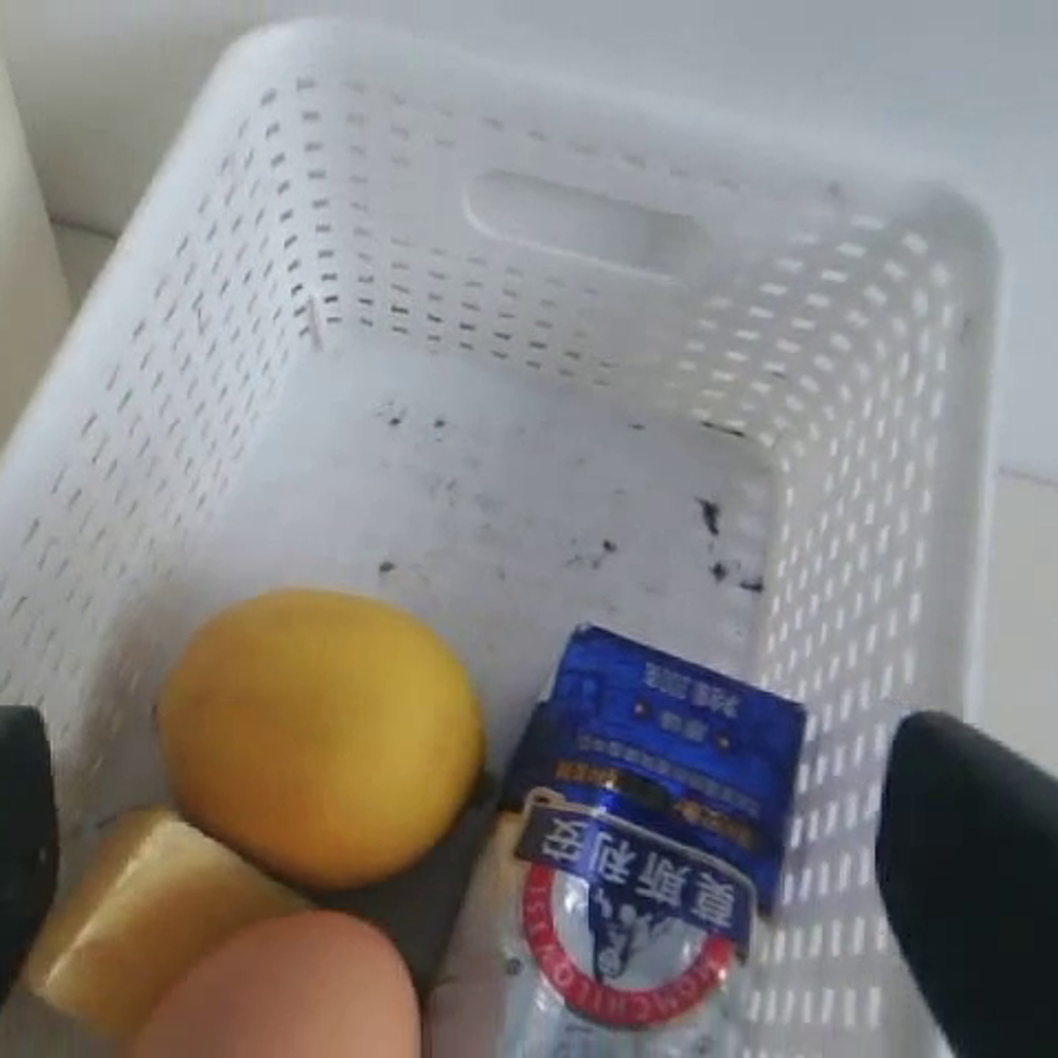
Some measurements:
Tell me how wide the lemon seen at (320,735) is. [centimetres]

5.8 centimetres, roughly.

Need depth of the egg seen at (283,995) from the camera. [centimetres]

Somewhere near 15.9 centimetres.

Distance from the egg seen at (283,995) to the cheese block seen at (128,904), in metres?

About 0.032 metres, straight-line.

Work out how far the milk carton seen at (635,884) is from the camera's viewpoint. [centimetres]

I'd say 17.9 centimetres.

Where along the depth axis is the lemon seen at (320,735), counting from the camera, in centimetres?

18.4 centimetres or so.

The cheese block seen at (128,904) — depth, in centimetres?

Estimated at 17.5 centimetres.

